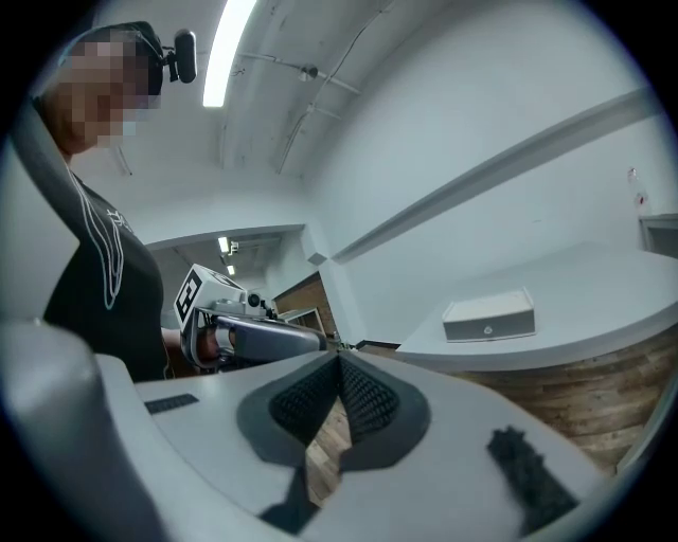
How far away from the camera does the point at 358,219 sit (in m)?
1.747

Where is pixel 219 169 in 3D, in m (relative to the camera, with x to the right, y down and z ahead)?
(-1.752, -1.479, 1.769)

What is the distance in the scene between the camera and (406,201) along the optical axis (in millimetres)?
1262

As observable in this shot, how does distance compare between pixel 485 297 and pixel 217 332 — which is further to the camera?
pixel 485 297

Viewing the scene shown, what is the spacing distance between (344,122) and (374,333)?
277.9cm

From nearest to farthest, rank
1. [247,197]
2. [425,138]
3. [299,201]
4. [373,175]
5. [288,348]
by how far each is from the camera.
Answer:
[288,348]
[425,138]
[373,175]
[247,197]
[299,201]

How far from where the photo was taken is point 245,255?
4.698 m

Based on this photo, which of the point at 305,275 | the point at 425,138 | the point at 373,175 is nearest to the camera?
the point at 425,138

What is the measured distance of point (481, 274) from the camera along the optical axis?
3.245 ft

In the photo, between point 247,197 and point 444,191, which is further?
point 247,197

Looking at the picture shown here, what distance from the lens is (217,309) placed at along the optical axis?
0.469ft

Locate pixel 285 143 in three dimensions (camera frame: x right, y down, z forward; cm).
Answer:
(-79.1, -185.4, 188.5)

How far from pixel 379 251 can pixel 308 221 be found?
1.232m

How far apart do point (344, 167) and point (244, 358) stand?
2.087 metres

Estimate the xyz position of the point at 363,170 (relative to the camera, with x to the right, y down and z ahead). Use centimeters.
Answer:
(25.3, -107.0, 153.0)

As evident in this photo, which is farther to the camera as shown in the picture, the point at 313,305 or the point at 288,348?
the point at 313,305

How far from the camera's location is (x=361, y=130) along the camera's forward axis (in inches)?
55.11

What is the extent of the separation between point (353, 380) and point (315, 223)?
248.3 centimetres

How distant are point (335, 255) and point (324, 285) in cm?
55.5

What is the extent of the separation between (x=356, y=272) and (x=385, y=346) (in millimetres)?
1073

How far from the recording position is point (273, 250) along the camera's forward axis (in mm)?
4619

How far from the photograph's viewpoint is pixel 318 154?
2057 mm

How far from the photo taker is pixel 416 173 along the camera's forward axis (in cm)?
112.1
